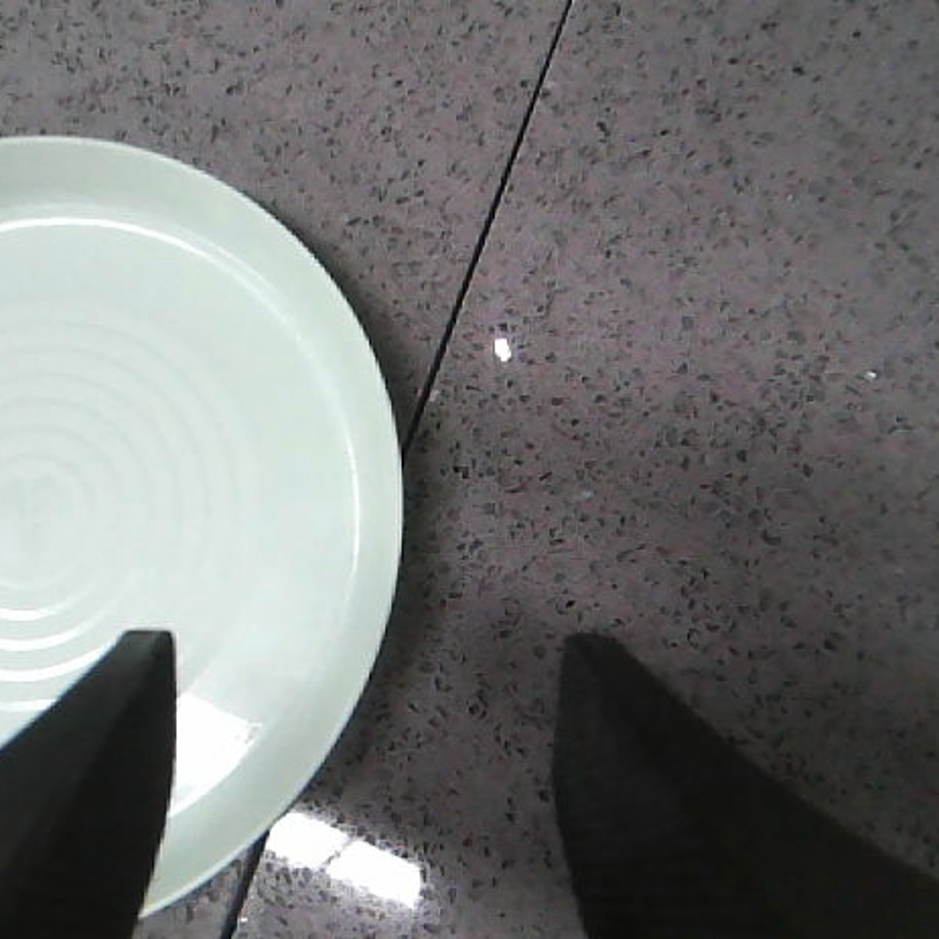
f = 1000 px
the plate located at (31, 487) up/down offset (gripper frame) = Down: 1 in.
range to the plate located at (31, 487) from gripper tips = 6 in.
